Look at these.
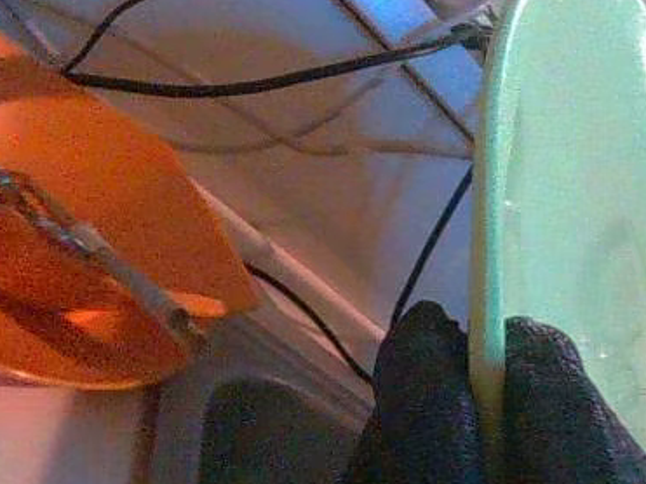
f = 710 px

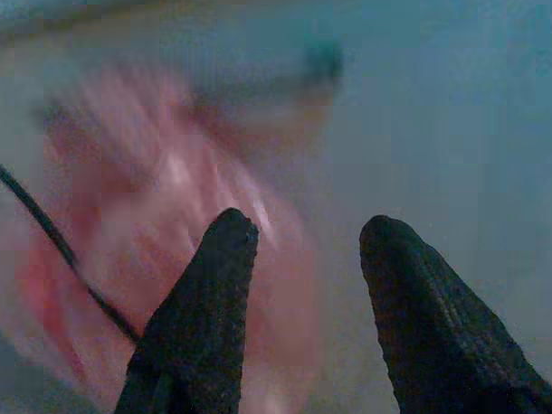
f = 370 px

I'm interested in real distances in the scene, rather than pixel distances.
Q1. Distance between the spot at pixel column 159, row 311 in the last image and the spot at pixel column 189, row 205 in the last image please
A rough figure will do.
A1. ~125 millimeters

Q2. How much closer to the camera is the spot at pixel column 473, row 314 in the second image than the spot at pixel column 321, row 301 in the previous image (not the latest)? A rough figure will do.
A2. 490 millimeters

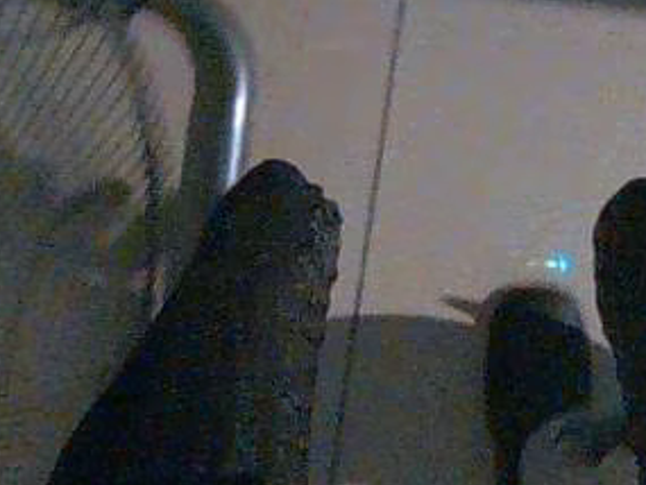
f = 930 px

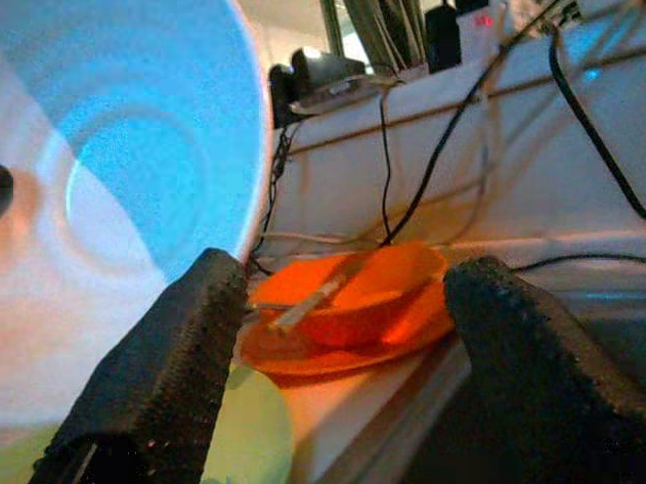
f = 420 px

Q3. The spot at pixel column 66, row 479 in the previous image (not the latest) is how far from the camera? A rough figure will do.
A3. ~67 millimeters

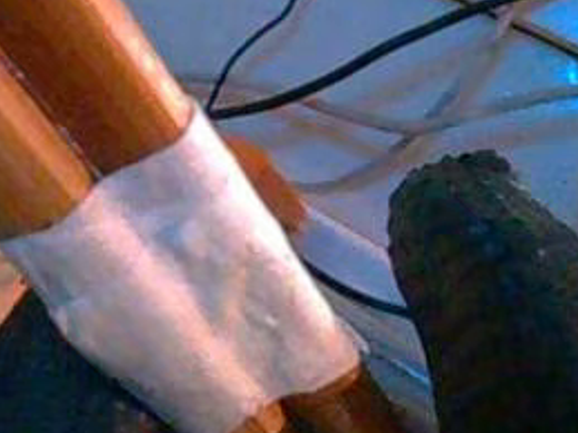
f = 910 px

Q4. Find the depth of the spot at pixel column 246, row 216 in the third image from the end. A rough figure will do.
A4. ~90 millimeters

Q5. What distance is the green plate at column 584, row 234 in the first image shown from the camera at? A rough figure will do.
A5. ~177 millimeters

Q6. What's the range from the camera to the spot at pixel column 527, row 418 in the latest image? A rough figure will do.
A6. ~70 millimeters

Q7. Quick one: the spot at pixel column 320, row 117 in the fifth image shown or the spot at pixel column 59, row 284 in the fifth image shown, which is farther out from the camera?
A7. the spot at pixel column 320, row 117 in the fifth image shown

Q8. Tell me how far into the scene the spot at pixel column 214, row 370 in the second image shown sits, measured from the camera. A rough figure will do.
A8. ~60 millimeters

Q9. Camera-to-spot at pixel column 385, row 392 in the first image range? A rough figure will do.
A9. ~77 millimeters

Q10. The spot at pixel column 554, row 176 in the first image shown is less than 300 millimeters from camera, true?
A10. yes

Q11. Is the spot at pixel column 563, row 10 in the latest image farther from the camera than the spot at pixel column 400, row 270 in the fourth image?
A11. yes

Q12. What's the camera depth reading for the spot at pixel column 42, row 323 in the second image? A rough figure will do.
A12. ~264 millimeters

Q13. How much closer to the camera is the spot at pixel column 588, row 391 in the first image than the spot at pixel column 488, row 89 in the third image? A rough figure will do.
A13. 537 millimeters

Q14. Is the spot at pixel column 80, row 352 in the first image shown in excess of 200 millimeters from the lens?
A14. yes

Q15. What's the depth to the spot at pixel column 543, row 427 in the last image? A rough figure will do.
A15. ~68 millimeters

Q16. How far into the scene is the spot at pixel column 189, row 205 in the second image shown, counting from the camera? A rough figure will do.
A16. ~187 millimeters

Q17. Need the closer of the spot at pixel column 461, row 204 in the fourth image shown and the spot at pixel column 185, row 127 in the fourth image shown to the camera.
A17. the spot at pixel column 185, row 127 in the fourth image shown

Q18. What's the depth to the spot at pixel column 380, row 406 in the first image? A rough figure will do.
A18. ~75 millimeters

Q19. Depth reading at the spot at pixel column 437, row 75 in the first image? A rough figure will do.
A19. ~485 millimeters

